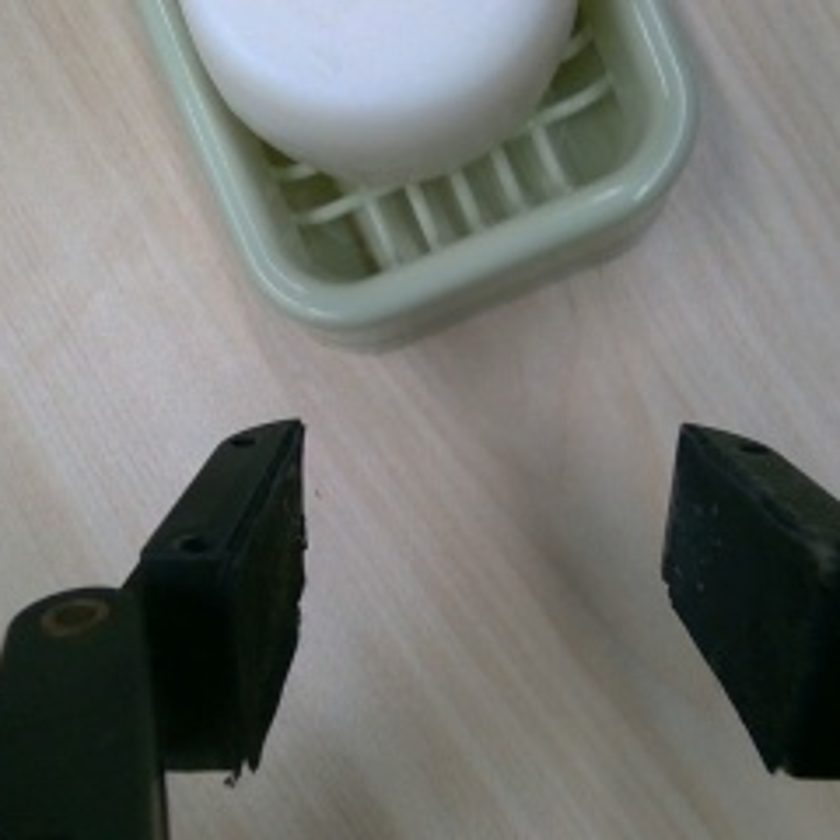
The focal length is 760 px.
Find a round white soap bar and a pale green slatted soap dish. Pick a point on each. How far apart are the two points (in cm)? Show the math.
Round white soap bar: pixel (379, 71), depth ≈ 11.4 cm
Pale green slatted soap dish: pixel (495, 246), depth ≈ 13.2 cm
Gap across the image ≈ 2.9 cm
Depth gap = 13.2 - 11.4 = 1.8 cm
Total distance = sqrt(gap across the image^2 + depth gap^2) = sqrt(2.9^2 + 1.8^2) = 3.4 cm
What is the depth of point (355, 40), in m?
0.11
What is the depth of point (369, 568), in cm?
16.7
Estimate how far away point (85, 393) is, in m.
0.17
